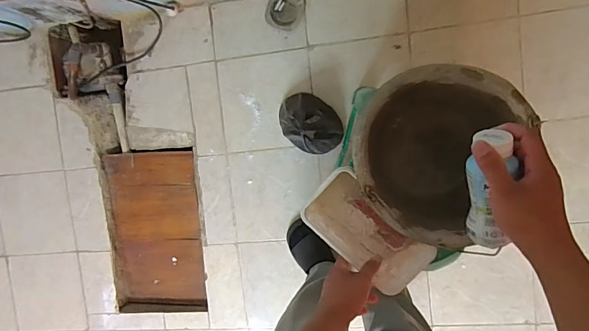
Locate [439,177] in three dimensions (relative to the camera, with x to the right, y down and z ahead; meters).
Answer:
(0.250, 0.021, 0.649)

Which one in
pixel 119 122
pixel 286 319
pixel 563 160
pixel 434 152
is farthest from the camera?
pixel 119 122

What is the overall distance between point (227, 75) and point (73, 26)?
0.553 m

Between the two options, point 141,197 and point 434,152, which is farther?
point 141,197

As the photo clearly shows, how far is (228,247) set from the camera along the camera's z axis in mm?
1309

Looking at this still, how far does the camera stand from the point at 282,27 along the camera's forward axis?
117.2cm

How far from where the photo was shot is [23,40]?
1.256 meters

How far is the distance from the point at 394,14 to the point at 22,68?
1.242 m

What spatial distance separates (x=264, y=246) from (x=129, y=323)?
64.6cm

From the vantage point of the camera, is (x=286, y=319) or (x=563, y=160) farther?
(x=563, y=160)

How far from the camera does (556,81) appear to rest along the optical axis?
1.076 meters

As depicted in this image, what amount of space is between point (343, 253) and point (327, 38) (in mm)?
772

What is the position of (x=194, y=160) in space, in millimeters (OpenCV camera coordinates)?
(-337, -18, 1274)

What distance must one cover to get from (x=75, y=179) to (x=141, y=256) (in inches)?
14.11

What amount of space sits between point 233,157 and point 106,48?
0.523m

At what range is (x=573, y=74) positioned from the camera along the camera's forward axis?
3.536 feet

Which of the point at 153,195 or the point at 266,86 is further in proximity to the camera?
the point at 153,195

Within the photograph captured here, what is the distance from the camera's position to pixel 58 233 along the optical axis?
139.6 cm

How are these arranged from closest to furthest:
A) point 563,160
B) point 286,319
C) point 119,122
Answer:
point 286,319 < point 563,160 < point 119,122

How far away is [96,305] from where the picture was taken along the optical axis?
1.427 meters

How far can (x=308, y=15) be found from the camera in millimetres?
1157

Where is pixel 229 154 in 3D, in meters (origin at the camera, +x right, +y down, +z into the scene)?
(-0.215, -0.036, 1.247)

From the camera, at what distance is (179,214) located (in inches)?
54.03
